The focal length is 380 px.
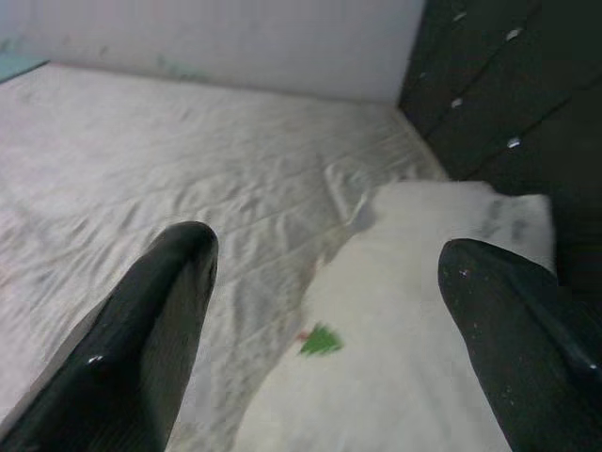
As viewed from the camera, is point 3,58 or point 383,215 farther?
point 3,58

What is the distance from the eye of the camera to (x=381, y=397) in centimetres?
33.6

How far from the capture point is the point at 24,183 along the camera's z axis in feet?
2.466

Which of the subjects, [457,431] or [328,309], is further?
[328,309]

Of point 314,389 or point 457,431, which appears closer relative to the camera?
point 457,431

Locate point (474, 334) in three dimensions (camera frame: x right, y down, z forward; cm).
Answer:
(3.8, 2.5, 8.7)

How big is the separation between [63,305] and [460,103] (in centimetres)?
97.0

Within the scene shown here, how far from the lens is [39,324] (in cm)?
50.9

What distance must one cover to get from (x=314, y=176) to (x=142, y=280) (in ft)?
2.874

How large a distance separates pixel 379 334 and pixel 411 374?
0.160 ft

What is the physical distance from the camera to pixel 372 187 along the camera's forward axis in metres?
0.932

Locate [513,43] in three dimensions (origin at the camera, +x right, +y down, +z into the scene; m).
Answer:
(0.433, -0.381, 0.806)

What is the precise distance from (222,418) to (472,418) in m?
0.275

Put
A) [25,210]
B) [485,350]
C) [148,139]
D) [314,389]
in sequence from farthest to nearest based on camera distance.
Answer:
[148,139] → [25,210] → [314,389] → [485,350]

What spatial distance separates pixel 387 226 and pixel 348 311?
16.9cm

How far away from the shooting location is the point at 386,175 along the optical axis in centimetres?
99.6

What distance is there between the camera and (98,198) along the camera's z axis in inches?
29.29

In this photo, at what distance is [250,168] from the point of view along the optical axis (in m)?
0.925

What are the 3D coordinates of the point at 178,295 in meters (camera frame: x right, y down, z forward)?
(-0.025, 0.014, 0.074)

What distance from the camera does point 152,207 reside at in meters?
0.743

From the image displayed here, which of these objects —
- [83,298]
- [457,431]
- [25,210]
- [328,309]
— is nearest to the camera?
[457,431]

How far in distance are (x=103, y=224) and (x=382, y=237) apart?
0.497 m

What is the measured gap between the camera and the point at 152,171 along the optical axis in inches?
33.32
